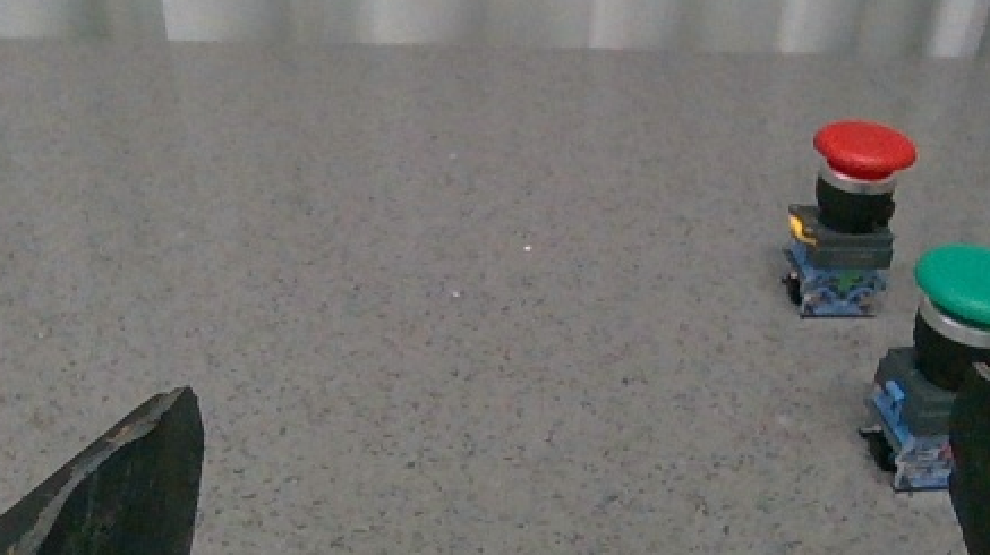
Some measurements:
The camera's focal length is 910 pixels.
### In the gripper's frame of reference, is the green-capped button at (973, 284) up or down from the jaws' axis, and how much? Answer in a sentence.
The TCP, moving up or down in the gripper frame to center on the green-capped button at (973, 284), needs to go 3.4 inches down.

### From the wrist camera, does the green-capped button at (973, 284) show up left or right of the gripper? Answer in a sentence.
To line up with the green-capped button at (973, 284), the gripper must shift right.

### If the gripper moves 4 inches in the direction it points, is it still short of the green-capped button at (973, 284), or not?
Yes.

